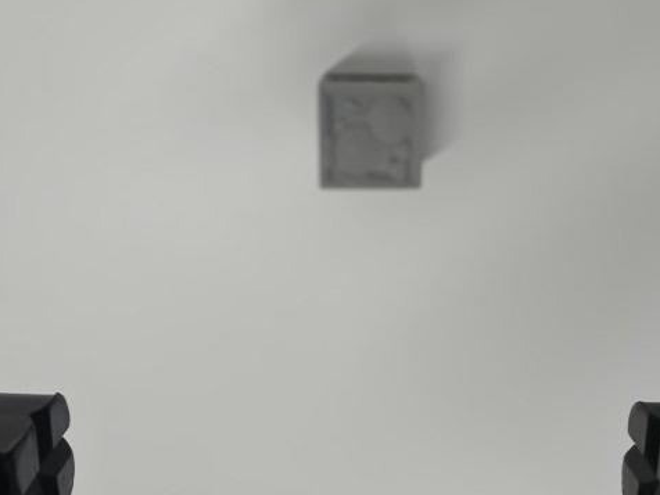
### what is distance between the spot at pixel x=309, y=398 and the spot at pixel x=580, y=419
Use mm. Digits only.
179

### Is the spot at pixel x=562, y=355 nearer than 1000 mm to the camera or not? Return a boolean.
True

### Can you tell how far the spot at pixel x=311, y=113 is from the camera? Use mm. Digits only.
405

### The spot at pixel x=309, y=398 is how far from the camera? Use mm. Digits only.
465

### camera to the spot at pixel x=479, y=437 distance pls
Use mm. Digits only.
469

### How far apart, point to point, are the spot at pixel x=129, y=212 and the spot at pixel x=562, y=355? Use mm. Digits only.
284

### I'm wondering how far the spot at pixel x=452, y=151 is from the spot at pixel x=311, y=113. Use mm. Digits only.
86

